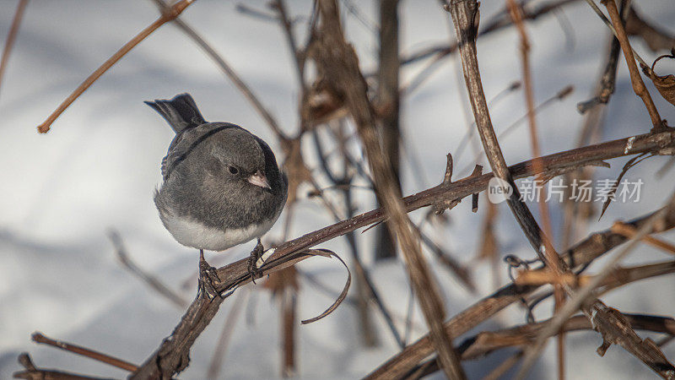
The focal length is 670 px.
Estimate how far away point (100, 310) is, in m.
0.532
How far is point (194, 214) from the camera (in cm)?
36.0
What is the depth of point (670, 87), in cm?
28.2
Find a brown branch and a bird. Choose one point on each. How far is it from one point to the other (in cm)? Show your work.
Brown branch: pixel (84, 352), depth ≈ 31.4 cm
Bird: pixel (216, 184), depth ≈ 37.1 cm
Offset across the image ≈ 9.4 cm
Depth offset = 37.1 - 31.4 = 5.7 cm
Straight-line distance = √(offset across the image² + depth offset²) = √(9.4² + 5.7²) = 11.0 cm
